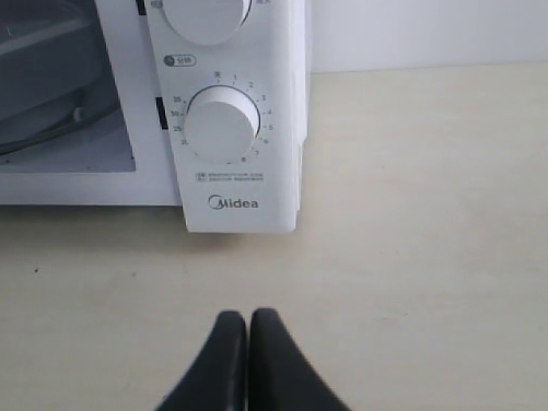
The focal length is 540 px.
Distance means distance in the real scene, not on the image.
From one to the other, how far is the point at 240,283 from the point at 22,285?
0.16 metres

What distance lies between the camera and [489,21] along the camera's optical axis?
60.6 centimetres

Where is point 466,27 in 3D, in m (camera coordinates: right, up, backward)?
(0.213, 0.197, -0.612)

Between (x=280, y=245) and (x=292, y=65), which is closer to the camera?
(x=292, y=65)

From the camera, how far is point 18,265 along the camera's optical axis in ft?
1.33

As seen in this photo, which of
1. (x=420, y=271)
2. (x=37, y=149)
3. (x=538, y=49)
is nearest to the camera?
(x=420, y=271)

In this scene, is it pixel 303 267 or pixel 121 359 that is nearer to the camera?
pixel 121 359

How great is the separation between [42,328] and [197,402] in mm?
312

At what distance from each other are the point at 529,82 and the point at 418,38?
12.8 cm

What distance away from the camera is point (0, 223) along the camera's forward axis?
44.8 cm

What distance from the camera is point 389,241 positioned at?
403 millimetres

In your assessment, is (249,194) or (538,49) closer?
(249,194)

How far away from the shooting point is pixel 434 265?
0.38 metres

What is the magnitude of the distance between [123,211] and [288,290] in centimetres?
17.1

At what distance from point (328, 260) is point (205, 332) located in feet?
0.34

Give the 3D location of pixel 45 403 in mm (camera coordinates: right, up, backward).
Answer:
(-131, -113, -305)

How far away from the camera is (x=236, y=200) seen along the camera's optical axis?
0.37 meters

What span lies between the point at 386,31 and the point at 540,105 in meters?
0.18

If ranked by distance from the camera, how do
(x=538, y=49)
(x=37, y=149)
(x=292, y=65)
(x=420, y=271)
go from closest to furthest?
1. (x=292, y=65)
2. (x=420, y=271)
3. (x=37, y=149)
4. (x=538, y=49)

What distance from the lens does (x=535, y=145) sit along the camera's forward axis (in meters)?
0.50

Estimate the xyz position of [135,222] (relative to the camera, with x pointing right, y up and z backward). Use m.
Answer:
(-0.114, -0.014, -0.439)

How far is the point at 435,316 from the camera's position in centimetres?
34.3

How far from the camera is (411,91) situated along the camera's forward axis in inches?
23.74
